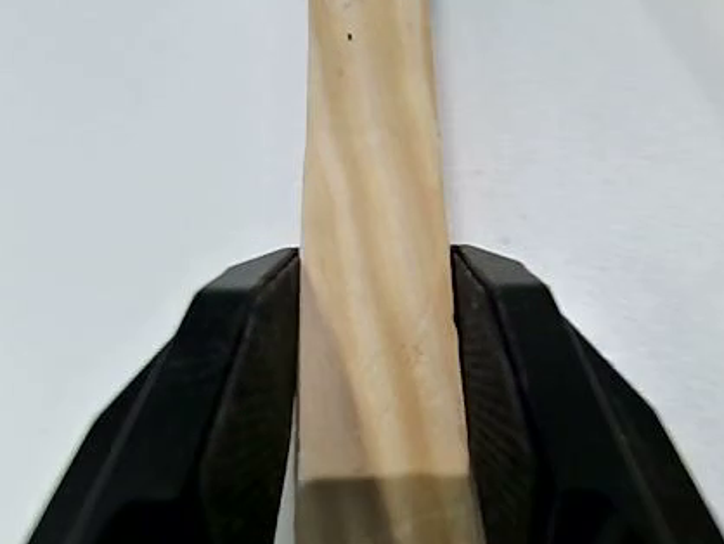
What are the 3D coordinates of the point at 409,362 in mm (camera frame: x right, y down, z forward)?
(8, 15, 85)

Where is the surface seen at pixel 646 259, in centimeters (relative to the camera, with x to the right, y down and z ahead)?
(5.6, -0.3, 9.9)

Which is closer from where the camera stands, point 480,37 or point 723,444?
point 723,444

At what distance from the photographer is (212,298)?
76mm

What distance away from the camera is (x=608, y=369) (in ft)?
0.20

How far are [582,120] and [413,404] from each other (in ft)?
0.24

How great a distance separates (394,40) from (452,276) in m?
0.05

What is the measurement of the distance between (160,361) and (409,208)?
1.89 inches

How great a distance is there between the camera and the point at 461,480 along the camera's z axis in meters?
0.08

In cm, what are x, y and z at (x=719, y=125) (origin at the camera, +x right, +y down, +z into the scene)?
(7.6, -3.1, 10.4)

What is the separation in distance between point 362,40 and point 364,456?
0.08m

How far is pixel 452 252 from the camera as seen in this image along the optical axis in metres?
0.09

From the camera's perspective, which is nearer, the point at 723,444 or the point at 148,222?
the point at 723,444

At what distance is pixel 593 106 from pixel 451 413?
0.08 meters

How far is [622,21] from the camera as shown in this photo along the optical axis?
11.6cm

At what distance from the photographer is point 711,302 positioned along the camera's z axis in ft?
0.31

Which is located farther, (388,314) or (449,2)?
(449,2)

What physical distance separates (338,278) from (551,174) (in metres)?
0.05

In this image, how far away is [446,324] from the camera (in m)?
0.09

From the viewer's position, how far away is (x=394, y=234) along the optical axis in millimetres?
93

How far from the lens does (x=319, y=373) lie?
0.288 ft
